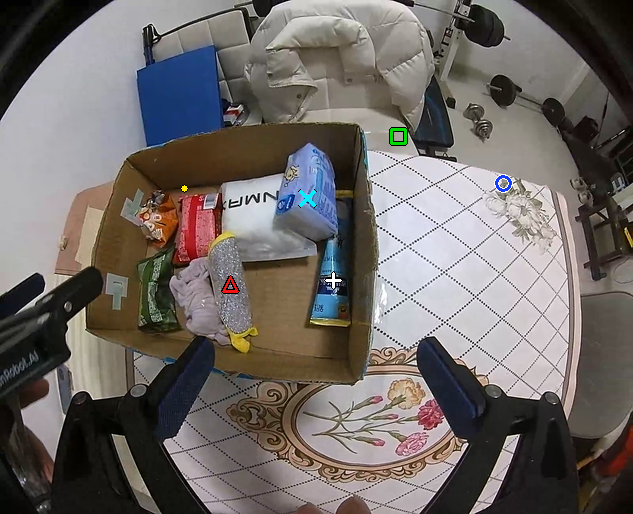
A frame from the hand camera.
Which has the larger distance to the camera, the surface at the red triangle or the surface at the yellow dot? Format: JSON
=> {"value": "surface at the yellow dot"}
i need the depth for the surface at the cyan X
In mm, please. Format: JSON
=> {"value_mm": 220}
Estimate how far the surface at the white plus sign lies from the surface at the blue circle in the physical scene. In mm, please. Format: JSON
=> {"value_mm": 344}
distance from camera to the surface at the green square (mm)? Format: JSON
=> {"value_mm": 662}
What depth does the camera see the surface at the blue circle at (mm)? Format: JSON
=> {"value_mm": 304}
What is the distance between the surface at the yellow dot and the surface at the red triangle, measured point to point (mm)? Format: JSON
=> {"value_mm": 206}
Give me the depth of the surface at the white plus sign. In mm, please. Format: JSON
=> {"value_mm": 256}
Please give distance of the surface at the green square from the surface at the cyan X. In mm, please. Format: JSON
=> {"value_mm": 630}
